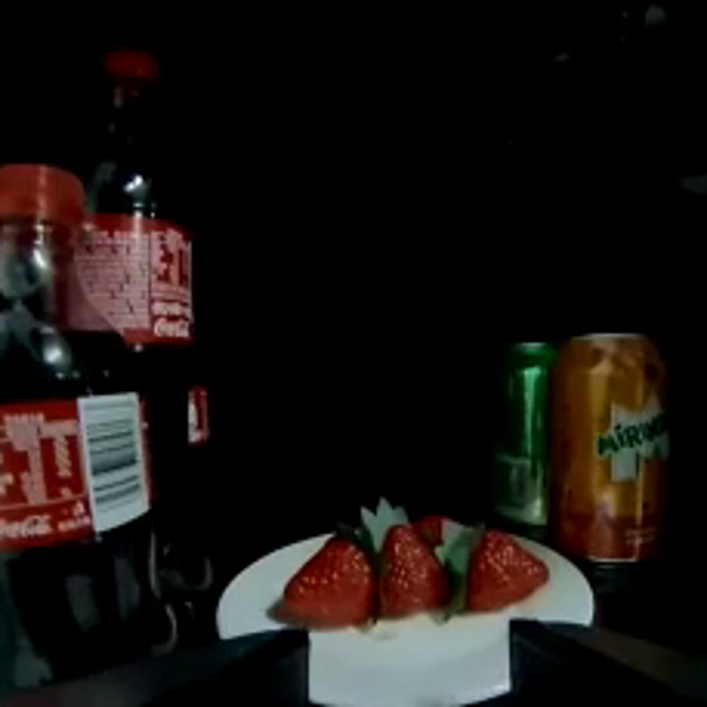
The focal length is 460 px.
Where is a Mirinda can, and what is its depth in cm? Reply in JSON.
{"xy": [612, 439], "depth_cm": 20.3}
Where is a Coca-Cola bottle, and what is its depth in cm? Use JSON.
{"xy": [38, 446], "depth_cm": 8.7}
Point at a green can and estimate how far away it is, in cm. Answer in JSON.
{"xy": [520, 433], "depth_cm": 26.1}
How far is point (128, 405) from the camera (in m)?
0.108
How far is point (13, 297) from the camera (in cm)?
9.4
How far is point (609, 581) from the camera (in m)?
0.208
